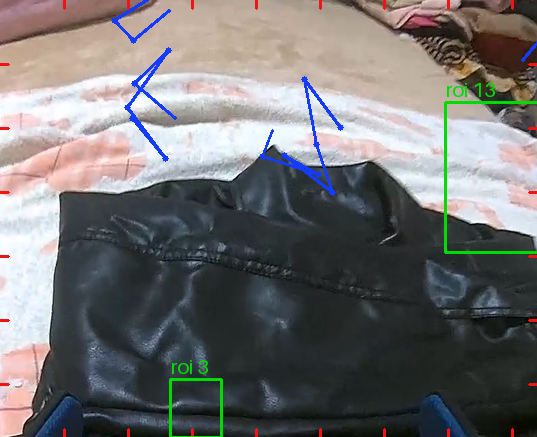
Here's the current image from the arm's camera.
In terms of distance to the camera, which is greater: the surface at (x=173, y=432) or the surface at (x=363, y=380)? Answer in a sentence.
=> My answer is the surface at (x=363, y=380).
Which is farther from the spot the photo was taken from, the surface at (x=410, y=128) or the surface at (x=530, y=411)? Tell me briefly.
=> Probably the surface at (x=410, y=128).
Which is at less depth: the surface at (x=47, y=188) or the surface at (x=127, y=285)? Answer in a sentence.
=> I'd say the surface at (x=127, y=285).
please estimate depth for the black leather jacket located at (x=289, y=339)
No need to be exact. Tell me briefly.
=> 0.24 m or so.
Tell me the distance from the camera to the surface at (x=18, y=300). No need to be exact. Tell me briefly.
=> Maybe 0.24 m.
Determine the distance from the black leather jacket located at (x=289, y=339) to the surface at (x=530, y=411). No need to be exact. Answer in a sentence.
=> I get 0.19 m.
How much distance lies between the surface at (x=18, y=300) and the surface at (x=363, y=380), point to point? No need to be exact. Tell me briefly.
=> approx 0.23 m
